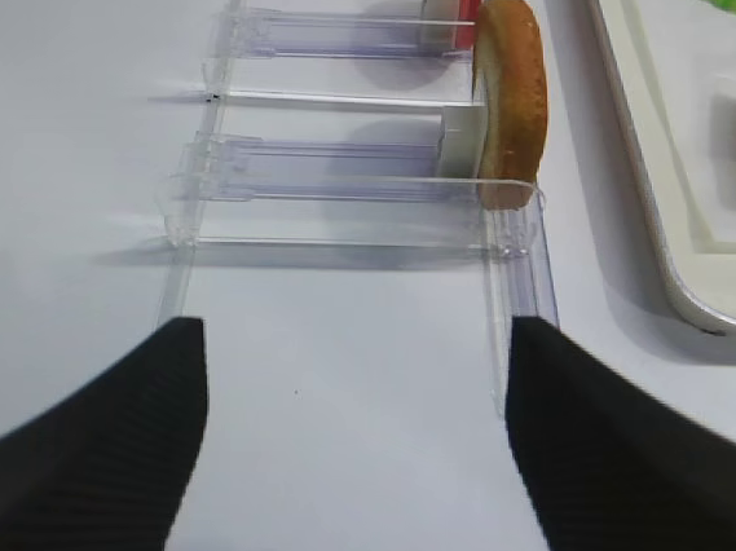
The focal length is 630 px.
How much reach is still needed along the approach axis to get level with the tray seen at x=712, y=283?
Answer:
15.9 centimeters
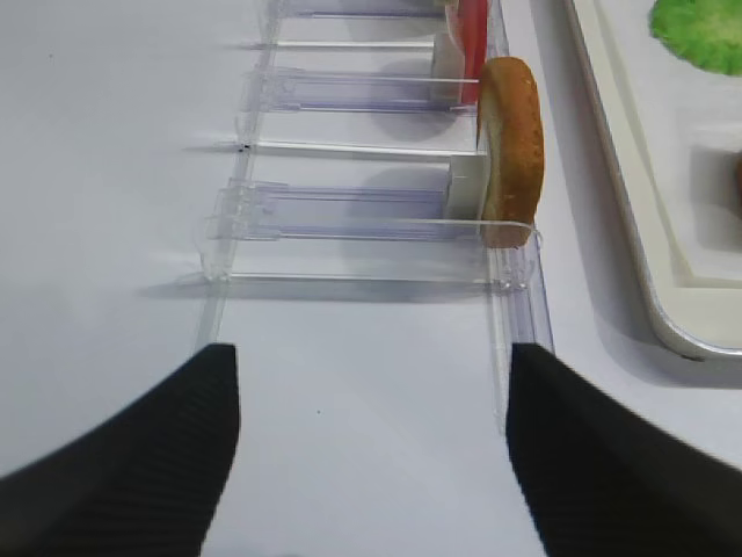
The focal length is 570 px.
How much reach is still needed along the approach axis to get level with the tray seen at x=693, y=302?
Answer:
16.7 centimeters
